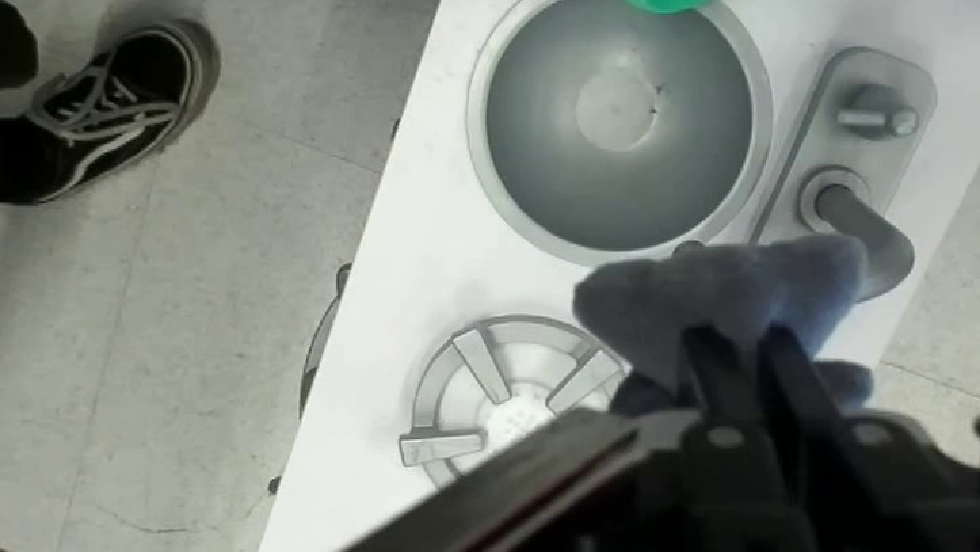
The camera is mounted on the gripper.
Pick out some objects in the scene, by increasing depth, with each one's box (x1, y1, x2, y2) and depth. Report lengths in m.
- gray faucet: [798, 167, 916, 302]; 0.510 m
- gray stove burner: [399, 315, 625, 488]; 0.563 m
- black sneaker: [20, 22, 218, 203]; 0.898 m

